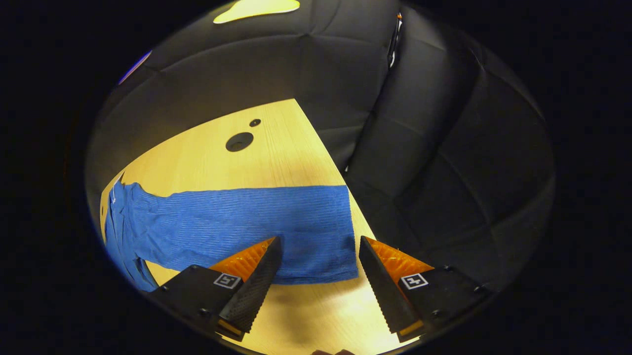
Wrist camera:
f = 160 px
Estimate depth: the spot at x=203, y=217. I need it in meters. Just the number.
Answer:
0.160
Can you estimate how far the spot at x=408, y=260 is from the table seen at x=276, y=148 in meters? Just the number.
Answer:
0.234
Between the cuff seen at x=335, y=236 and the spot at x=417, y=211, which is further from where the shot was taken?
Answer:
spot at x=417, y=211
Along the optical axis, what's the offset from the table seen at x=276, y=148 to the spot at x=254, y=87 in meters? Just the number.
Answer:
0.045
